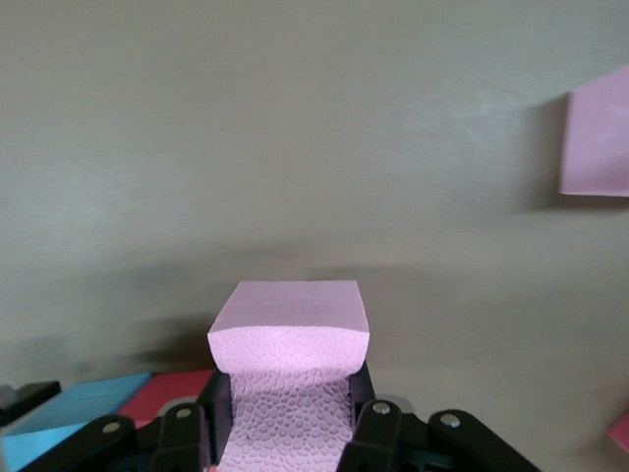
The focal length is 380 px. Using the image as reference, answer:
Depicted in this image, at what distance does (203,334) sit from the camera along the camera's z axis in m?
0.255

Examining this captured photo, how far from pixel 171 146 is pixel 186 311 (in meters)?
0.109

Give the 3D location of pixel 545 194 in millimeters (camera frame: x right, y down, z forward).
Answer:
(143, -27, 236)

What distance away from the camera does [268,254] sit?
0.816ft

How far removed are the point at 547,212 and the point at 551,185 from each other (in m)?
0.017

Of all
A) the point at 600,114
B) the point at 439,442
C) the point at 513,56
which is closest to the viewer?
the point at 439,442

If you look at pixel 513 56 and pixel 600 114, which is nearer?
pixel 600 114

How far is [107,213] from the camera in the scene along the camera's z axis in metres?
0.252

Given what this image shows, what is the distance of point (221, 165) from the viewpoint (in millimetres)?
245

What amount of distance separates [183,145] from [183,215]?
0.150ft

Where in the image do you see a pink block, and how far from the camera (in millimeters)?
[290, 345], 132 millimeters

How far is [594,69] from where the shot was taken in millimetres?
227

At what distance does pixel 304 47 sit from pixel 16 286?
0.830ft

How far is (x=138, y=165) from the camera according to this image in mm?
248

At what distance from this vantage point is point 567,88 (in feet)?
0.751

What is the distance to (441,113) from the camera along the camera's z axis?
23.4 cm

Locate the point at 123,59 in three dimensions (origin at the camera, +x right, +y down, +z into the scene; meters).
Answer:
(-0.124, -0.114, 0.241)

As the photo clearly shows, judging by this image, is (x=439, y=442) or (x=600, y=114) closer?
(x=439, y=442)

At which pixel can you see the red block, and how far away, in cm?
(173, 394), 22.4 cm
